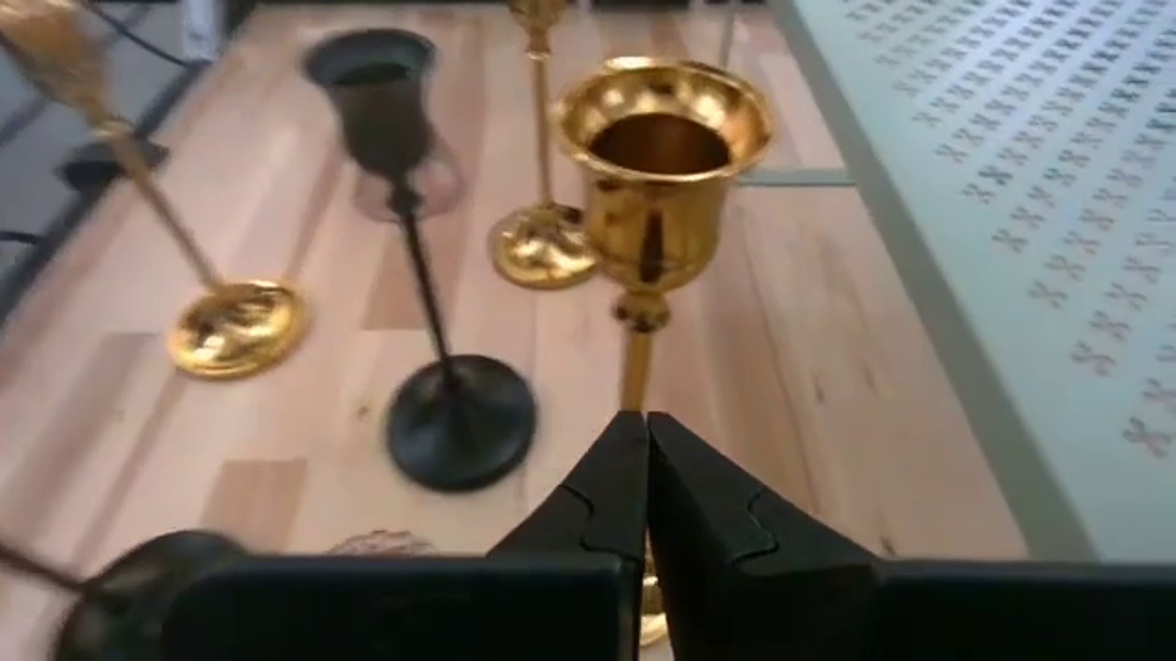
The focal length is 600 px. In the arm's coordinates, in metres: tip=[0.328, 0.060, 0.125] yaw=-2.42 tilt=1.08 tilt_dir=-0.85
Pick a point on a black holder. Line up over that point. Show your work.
Black holder: pixel (463, 423)
Where the gripper would land: (616, 643)
Error right in the image: about -0.065 m
Error up in the image: about 0.084 m
Image right, in the arm's axes = (cos(yaw), sin(yaw)) = (cos(-2.42), sin(-2.42)) = (-0.751, -0.661)
Image up, in the arm's axes = (-sin(yaw), cos(yaw)) = (0.661, -0.751)
Move = error right * image right + error up * image up = -0.065 * (-0.751, -0.661) + 0.084 * (0.661, -0.751) = (0.104, -0.020) m
New position = tip + move = (0.328, 0.060) + (0.104, -0.020) = (0.432, 0.040) m
Length of the move = sqrt(0.104^2 + (-0.020)^2) = 0.106 m
Lined up to begin with (within 0.02 m)? 0.106 >= 0.02, so no
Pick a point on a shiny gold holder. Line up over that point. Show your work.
Shiny gold holder: pixel (239, 329)
Where the gripper would land: (616, 643)
Error right in the image: about -0.184 m
Error up in the image: about 0.137 m
Image right, in the arm's axes = (cos(yaw), sin(yaw)) = (cos(-2.42), sin(-2.42)) = (-0.751, -0.661)
Image up, in the arm's axes = (-sin(yaw), cos(yaw)) = (0.661, -0.751)
Move = error right * image right + error up * image up = -0.184 * (-0.751, -0.661) + 0.137 * (0.661, -0.751) = (0.229, 0.019) m
New position = tip + move = (0.328, 0.060) + (0.229, 0.019) = (0.557, 0.079) m
Length of the move = sqrt(0.229^2 + 0.019^2) = 0.230 m
Lined up to begin with (within 0.02 m)? 0.230 >= 0.02, so no
